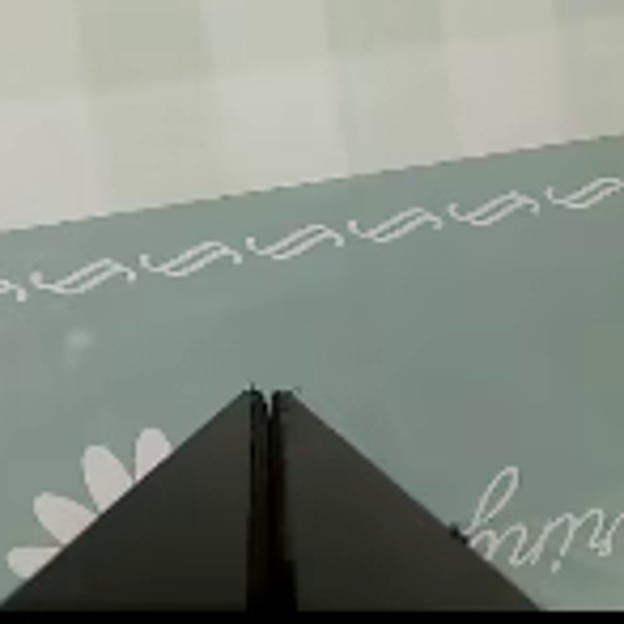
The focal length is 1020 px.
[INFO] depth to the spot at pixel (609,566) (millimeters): 379
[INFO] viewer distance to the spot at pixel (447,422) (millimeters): 359
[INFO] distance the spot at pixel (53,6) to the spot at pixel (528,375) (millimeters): 203
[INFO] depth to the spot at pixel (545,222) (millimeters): 356
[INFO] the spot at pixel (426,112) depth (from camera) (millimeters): 342
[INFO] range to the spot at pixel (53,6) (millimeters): 314
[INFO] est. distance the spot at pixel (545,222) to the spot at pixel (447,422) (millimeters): 77
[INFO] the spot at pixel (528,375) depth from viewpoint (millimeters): 363
